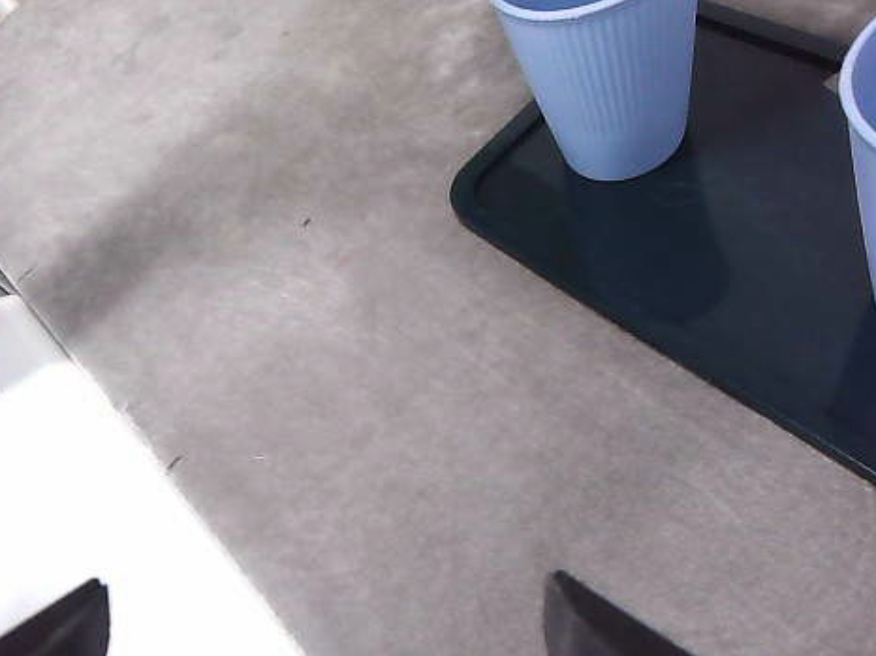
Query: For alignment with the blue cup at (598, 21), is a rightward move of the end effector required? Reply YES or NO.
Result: YES.
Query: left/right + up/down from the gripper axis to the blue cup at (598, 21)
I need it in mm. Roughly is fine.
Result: 101 to the right, 88 up
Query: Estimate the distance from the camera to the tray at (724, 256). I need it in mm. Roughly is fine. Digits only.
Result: 359
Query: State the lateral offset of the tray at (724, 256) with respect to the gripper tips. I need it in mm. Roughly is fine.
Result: 169 to the right
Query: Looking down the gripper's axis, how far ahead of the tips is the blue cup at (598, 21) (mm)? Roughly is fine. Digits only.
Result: 238
